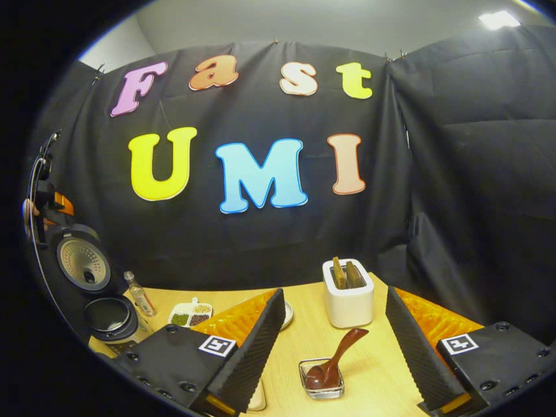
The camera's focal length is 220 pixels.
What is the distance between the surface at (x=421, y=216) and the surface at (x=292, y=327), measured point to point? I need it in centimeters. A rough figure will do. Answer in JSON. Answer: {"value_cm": 84}
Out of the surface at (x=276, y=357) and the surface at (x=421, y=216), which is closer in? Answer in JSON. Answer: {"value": "surface at (x=276, y=357)"}
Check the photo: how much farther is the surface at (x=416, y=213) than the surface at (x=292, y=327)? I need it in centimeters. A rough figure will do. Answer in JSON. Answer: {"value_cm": 37}
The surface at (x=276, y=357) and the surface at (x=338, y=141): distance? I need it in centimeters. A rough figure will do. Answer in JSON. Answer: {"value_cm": 97}
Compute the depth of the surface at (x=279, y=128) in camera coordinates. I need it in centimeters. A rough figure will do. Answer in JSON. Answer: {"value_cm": 86}
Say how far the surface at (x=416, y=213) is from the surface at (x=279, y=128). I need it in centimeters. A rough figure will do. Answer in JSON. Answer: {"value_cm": 82}
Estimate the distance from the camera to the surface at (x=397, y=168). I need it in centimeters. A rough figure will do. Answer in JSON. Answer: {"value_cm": 93}
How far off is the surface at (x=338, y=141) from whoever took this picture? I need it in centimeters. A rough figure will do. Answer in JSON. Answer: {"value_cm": 90}
